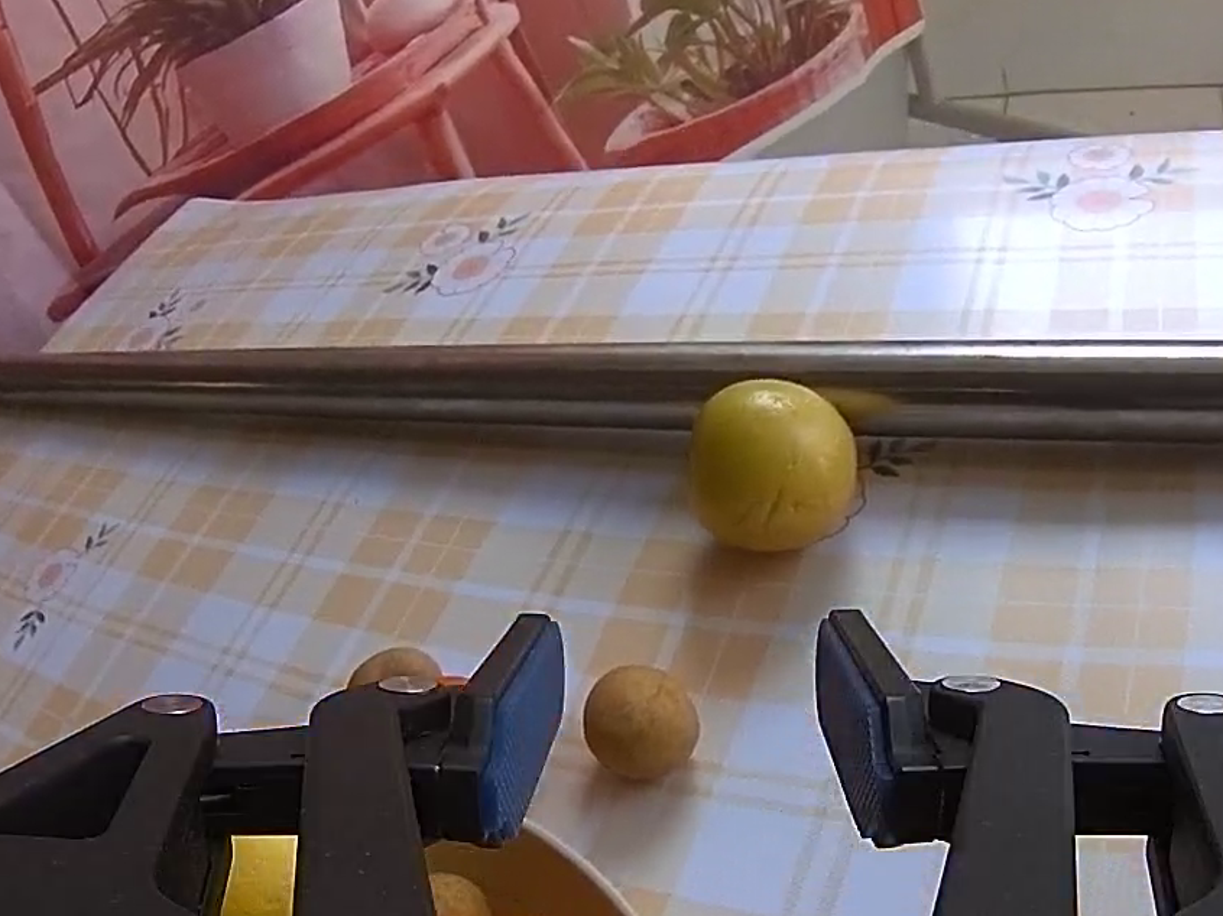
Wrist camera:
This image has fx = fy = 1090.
**Question:** What would you say the width of the yellow fruit located at (772, 452) is? (Unit: metres)
**Answer:** Approx. 0.044 m.

**Question:** how far away is the small brown round fruit located at (644, 726) from the camera in this shot
(Unit: metres)
**Answer:** Approx. 0.241 m.

**Question:** Not the pixel distance, the real one: how far is the small brown round fruit located at (644, 726) from the yellow fruit located at (772, 452)? (Unit: metres)
**Answer:** Approx. 0.076 m.

**Question:** How wide is the small brown round fruit located at (644, 726), so I know how far to open the claw? (Unit: metres)
**Answer:** Approx. 0.027 m.

